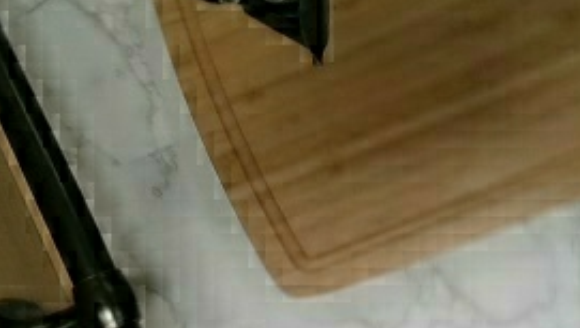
If I drew a straight line from point 486,264 to point 208,198, how long would it be, in cm? No need to be exact.
18 centimetres
Tell me if point 296,71 is nearer to the camera than 20 centimetres. (yes/no)
no
What distance is point 459,294 from the camera at, in cm? No need to be exact.
38 centimetres
From this vantage point, how far off is point 456,219, in cm? No need to be exact.
37 centimetres
How distant is point 296,71 from point 456,219, in cm? No need to be exact.
13 centimetres
